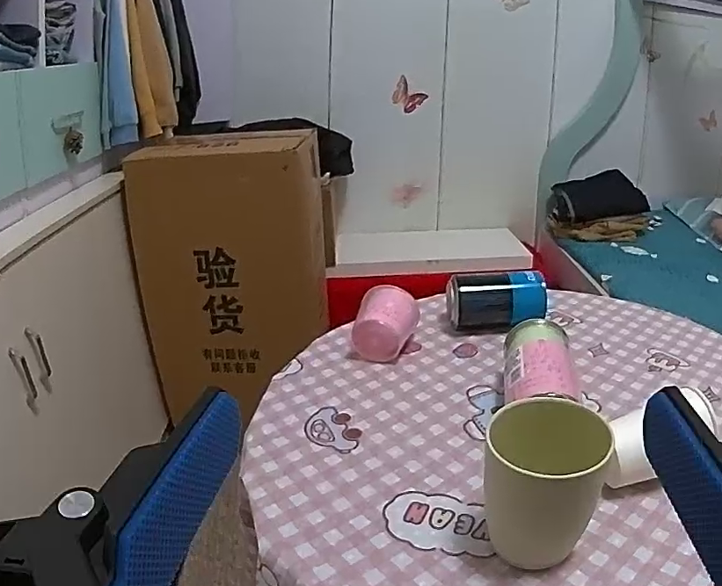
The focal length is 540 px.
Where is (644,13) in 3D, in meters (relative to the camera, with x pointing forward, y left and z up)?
(1.597, -1.020, 1.027)

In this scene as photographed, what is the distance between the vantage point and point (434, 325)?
26.01 inches

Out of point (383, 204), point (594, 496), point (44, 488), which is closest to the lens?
point (594, 496)

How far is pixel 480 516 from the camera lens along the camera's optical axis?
1.235ft

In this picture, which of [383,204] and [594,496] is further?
[383,204]

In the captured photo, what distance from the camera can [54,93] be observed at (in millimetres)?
996

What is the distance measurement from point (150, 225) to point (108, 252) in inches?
4.83

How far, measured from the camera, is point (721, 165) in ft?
6.00

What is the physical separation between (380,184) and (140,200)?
3.092ft

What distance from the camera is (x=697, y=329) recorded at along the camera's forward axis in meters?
0.59

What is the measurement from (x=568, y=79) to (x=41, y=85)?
167.0 cm

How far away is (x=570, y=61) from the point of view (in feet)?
5.58

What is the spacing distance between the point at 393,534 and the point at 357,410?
6.30 inches

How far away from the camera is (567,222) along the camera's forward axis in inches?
66.45

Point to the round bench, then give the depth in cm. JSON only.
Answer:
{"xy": [353, 556], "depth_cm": 34.9}

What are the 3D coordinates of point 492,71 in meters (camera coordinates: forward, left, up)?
(1.726, -0.442, 0.768)

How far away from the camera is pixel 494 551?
0.34 metres

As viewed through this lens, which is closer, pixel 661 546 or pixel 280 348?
pixel 661 546
